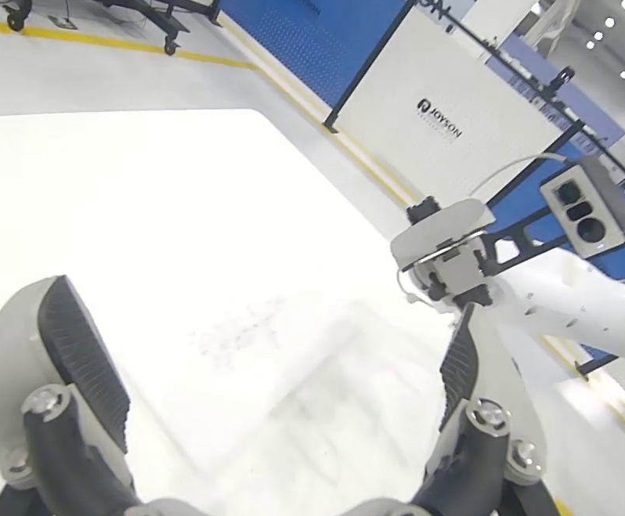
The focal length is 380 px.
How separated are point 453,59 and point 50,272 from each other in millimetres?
3175

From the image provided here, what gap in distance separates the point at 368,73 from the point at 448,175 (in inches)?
40.33

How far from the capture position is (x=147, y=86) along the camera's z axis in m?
1.973

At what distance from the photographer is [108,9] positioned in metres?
2.322

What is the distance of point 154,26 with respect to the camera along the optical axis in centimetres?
257.3

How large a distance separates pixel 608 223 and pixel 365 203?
257.0cm

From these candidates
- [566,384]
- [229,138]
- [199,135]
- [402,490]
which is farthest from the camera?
[566,384]

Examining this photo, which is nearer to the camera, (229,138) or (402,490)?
(402,490)

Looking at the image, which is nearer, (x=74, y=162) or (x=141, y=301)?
(x=141, y=301)

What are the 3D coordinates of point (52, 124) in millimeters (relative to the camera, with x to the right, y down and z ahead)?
(-289, -150, 402)

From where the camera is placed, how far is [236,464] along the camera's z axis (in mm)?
288

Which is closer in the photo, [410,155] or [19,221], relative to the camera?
[19,221]

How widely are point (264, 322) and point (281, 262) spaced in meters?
0.112

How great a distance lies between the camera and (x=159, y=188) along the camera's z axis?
44.2cm

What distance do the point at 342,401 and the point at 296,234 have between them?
25.6 centimetres

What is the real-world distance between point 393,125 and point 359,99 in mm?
362

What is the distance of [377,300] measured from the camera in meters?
0.597

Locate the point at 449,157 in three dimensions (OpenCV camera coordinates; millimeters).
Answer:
(1071, -783, 3086)

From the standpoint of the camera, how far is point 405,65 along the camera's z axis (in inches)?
117.59

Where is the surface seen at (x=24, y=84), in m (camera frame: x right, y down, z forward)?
(-1.150, -0.703, 1.428)

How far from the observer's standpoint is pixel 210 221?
46.0 cm

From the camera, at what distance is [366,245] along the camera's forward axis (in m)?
0.696

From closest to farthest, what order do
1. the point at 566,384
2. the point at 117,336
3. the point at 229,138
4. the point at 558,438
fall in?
the point at 117,336 → the point at 229,138 → the point at 558,438 → the point at 566,384
